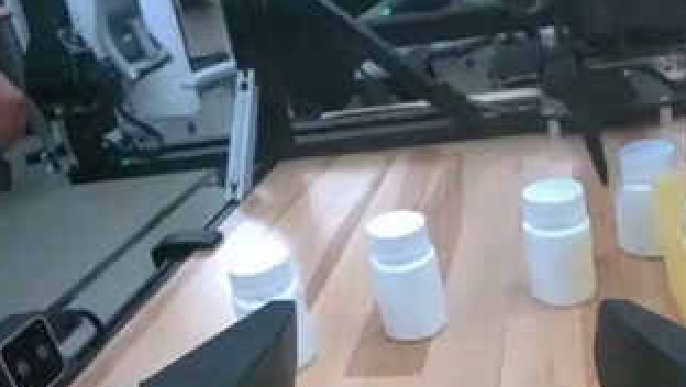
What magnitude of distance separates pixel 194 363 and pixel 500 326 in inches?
14.23

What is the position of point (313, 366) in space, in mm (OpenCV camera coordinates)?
(-17, 102, 424)

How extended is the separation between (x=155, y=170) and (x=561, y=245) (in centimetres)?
60.9

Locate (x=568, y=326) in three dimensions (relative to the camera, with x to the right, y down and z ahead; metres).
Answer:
(0.131, 0.077, 0.406)

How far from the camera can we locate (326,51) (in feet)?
2.559

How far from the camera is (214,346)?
3.45 inches

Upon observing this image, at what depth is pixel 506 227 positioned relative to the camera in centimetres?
54.0

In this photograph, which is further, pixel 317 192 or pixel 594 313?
pixel 317 192

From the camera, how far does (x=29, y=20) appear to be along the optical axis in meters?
0.784

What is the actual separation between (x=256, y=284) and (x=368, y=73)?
46.3cm

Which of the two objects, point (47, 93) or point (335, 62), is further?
point (47, 93)

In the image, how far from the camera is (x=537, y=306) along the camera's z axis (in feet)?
1.410

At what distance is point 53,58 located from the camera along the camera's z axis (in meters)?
0.818

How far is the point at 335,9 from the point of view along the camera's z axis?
0.743 meters

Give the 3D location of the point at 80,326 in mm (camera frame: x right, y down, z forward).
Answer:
(-184, 94, 513)

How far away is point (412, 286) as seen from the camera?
0.411 meters

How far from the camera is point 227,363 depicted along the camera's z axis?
8.2cm

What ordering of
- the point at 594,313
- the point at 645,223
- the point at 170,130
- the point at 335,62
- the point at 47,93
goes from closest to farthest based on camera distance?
the point at 594,313
the point at 645,223
the point at 335,62
the point at 47,93
the point at 170,130

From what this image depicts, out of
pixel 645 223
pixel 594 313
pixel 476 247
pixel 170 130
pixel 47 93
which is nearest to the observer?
pixel 594 313

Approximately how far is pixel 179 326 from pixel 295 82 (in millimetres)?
375

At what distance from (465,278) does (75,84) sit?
560mm

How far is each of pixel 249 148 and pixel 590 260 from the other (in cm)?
43.8

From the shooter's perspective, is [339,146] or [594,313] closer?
[594,313]
